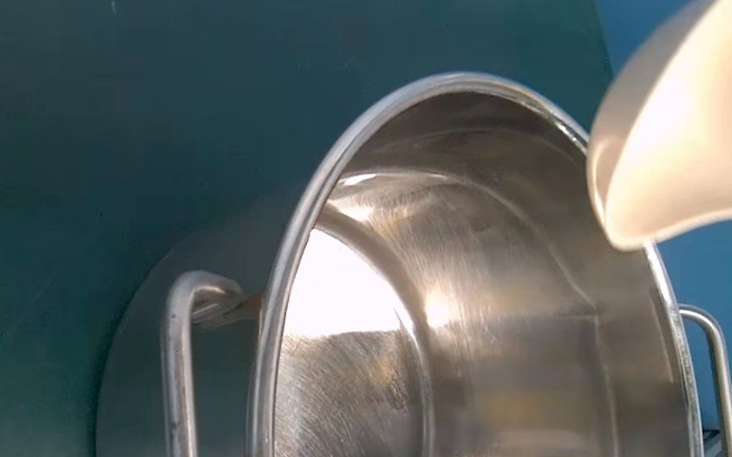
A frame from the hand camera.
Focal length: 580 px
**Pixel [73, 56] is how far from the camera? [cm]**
I'd estimate 29 cm.

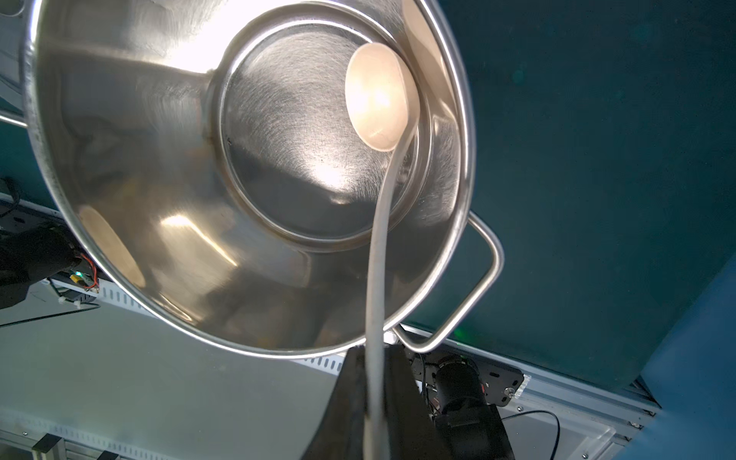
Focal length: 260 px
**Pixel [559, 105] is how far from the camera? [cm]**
I'd estimate 28 cm.

